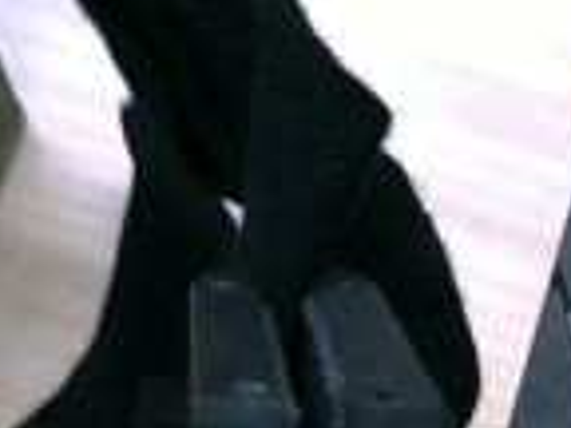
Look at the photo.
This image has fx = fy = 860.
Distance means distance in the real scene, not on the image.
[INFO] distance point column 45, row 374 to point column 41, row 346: 0.4 in
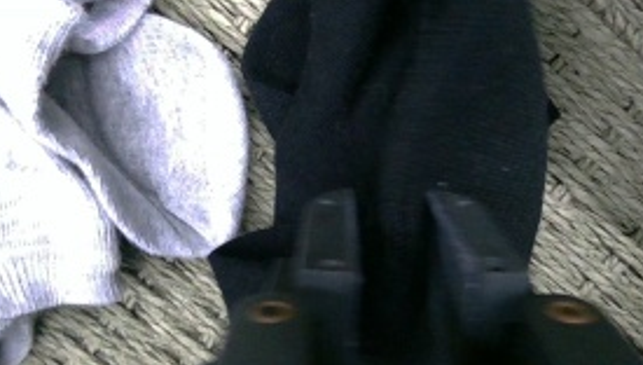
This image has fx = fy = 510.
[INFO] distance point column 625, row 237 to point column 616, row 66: 2.0 in
